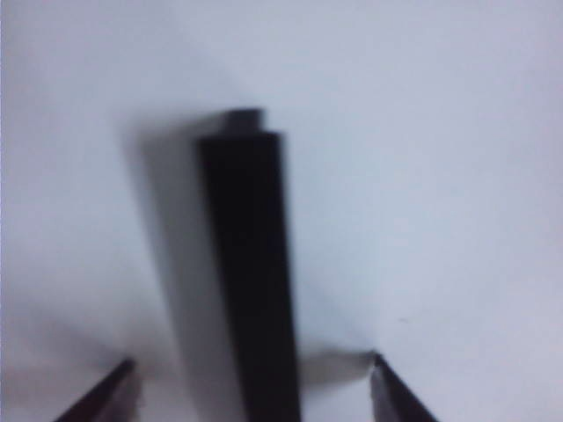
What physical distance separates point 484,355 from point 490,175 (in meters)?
0.055

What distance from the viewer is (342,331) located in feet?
0.334

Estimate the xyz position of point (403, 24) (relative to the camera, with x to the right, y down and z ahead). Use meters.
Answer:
(0.019, -0.031, 0.066)

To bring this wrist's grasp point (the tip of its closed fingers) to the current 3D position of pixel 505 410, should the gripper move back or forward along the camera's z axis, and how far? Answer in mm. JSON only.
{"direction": "forward", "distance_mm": 26}

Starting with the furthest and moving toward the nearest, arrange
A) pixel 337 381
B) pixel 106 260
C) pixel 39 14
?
pixel 337 381 > pixel 106 260 > pixel 39 14

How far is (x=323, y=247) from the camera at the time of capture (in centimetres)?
8.9

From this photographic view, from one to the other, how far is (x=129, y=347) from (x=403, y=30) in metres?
0.094

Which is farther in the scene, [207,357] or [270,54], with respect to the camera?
[207,357]

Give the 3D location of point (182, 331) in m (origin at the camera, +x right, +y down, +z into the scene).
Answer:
(-0.027, 0.030, 0.101)

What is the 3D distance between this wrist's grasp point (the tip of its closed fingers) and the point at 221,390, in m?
0.023

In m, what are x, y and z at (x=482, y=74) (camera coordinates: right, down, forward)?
(0.035, -0.025, 0.072)

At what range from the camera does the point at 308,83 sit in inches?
2.77

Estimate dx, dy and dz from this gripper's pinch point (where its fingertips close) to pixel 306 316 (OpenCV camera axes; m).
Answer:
(0.014, -0.012, 0.004)

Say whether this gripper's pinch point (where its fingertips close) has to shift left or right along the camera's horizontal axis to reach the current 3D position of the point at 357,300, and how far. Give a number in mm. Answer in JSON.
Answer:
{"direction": "right", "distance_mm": 26}

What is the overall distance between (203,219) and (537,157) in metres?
0.070

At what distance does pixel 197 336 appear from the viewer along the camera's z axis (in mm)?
102

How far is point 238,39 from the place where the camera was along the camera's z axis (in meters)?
0.065

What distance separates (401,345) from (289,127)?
0.066 metres

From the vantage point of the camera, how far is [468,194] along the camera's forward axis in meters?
0.084

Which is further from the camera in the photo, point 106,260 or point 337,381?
point 337,381

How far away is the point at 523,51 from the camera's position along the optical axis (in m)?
0.071

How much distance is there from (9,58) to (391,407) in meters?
0.093

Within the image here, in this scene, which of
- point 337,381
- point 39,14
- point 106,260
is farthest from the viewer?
point 337,381

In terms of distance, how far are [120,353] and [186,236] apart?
4.0cm

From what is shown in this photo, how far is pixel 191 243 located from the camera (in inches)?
3.47

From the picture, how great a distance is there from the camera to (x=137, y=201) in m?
0.081
